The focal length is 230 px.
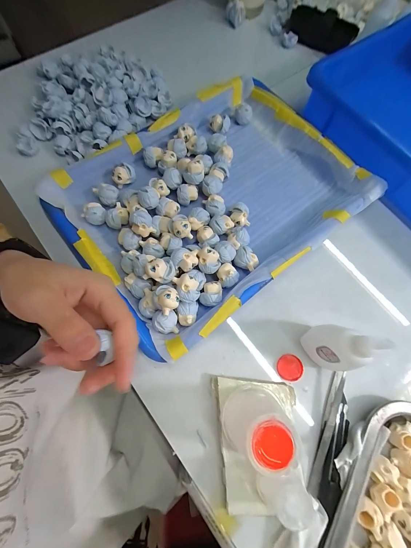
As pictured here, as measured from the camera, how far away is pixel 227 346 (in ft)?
0.802

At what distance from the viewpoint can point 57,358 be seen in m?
0.152

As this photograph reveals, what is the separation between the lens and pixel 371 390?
23.8 cm

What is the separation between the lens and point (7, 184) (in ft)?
0.948

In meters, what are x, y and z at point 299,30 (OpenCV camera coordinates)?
(0.158, -0.407, 0.386)

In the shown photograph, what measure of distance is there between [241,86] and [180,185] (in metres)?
0.198

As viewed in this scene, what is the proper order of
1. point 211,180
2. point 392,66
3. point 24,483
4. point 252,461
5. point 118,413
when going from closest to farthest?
1. point 252,461
2. point 24,483
3. point 211,180
4. point 118,413
5. point 392,66

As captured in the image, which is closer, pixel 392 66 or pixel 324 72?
pixel 324 72

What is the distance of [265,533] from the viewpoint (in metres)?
0.197

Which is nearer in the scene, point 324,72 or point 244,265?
point 244,265

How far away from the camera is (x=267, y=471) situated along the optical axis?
157mm

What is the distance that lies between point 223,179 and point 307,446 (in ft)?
0.984

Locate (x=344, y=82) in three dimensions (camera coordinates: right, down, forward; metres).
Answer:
(0.198, -0.272, 0.330)

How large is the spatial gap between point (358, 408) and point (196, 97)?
411 millimetres

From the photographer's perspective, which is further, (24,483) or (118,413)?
(118,413)

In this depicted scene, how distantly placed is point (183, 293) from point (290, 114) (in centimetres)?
28.6

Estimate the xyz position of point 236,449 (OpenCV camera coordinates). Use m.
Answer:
(0.028, 0.159, 0.210)

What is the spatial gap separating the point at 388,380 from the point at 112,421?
0.318m

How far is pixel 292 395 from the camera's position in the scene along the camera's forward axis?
226 mm

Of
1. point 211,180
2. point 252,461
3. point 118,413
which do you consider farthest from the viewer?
point 118,413

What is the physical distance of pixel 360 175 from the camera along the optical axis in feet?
0.939

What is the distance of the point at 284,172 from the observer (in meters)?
0.309

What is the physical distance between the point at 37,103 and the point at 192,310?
13.91 inches
